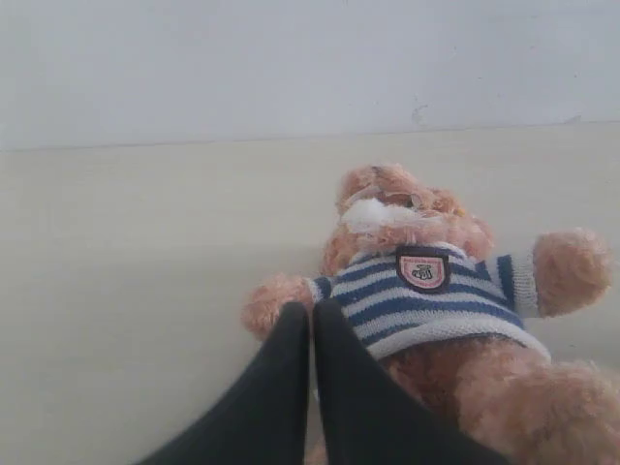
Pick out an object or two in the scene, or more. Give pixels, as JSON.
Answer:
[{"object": "bear", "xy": [436, 292]}]

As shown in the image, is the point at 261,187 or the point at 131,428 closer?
the point at 131,428

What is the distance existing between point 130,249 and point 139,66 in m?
0.27

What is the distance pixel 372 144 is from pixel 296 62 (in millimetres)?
147

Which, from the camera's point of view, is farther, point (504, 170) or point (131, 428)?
point (504, 170)

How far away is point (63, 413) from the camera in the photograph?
1.023 feet

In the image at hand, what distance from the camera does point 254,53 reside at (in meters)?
0.60

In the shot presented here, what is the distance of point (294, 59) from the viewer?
60.6 centimetres

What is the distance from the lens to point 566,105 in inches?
25.21

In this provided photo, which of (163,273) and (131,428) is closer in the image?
(131,428)

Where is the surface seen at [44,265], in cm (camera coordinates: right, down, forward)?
(-24.4, 5.1, 44.5)

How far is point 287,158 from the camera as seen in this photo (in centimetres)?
62.2

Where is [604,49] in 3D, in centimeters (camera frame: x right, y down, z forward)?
(36.0, -19.6, 58.5)

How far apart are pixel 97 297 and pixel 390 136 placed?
432 millimetres

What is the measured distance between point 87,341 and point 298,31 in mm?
418

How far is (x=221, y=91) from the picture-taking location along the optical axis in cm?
63.1

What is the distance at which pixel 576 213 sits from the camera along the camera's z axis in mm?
486

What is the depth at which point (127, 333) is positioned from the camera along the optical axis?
36.9cm
